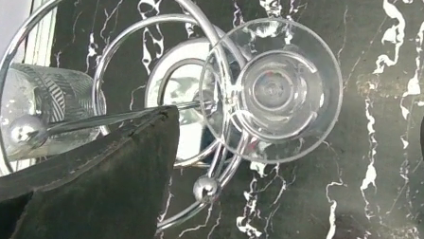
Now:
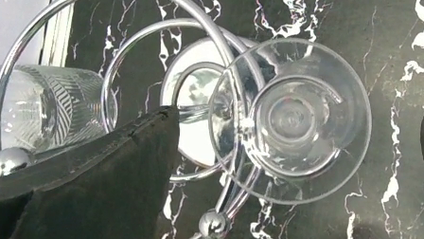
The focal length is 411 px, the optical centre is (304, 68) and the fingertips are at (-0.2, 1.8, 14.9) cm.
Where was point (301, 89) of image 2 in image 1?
[281, 64]
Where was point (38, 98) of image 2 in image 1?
[30, 96]
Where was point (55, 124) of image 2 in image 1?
[50, 118]
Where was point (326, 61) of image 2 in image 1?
[305, 39]
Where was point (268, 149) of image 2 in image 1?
[252, 117]
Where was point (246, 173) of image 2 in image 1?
[237, 140]
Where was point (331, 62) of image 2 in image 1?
[309, 40]
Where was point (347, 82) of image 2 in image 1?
[324, 64]
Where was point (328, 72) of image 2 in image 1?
[306, 51]
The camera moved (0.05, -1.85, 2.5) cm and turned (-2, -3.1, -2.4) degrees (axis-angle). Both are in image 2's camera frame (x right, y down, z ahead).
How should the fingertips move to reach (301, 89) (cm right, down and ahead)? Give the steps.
In image 1: (281, 64)
Lens distortion: small
Without the rotation = (281, 64) rotated by (2, 3.1, 2.4) degrees = (304, 49)
Disparity in y = 49 - 89 = -40 px
Pixels from centre = 49 - 68 = -19 px
Depth = (focal length * move down - pixels from centre * move ahead) / disparity = (411 * (-1.85) - (-19) * 2.5) / (-40) = (-760.35 - (-47.5)) / (-40) = -712.85 / (-40) = 17.8 cm
Right of the camera = (x - centre x) * depth / focal length = (301 - 304) * 17.8 / 411 = -0.1 cm
Down from the camera = (y - centre y) * depth / focal length = (89 - 68) * 17.8 / 411 = 0.9 cm
Offset = (right, down, depth) - fingertips = (-0.1, 0.9, 17.8) - (-0.2, 1.8, 14.9) = (0.1, -0.9, 2.9) cm
Between the fingers? no
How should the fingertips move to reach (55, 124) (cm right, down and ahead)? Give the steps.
In image 1: (50, 118)
Lens distortion: small
Without the rotation = (50, 118) rotated by (2, 3.1, 2.4) degrees = (79, 92)
Disparity in y = 92 - 124 = -32 px
Pixels from centre = 92 - 68 = 24 px
Depth = (focal length * move down - pixels from centre * move ahead) / disparity = (411 * (-1.85) - 24 * 2.5) / (-32) = (-760.35 - 60) / (-32) = -820.35 / (-32) = 25.6 cm
Right of the camera ~ -15.7 cm
Down from the camera ~ 3.5 cm
Offset = (right, down, depth) - fingertips = (-15.7, 3.5, 25.6) - (-0.2, 1.8, 14.9) = (-15.5, 1.7, 10.7) cm
Between the fingers? no
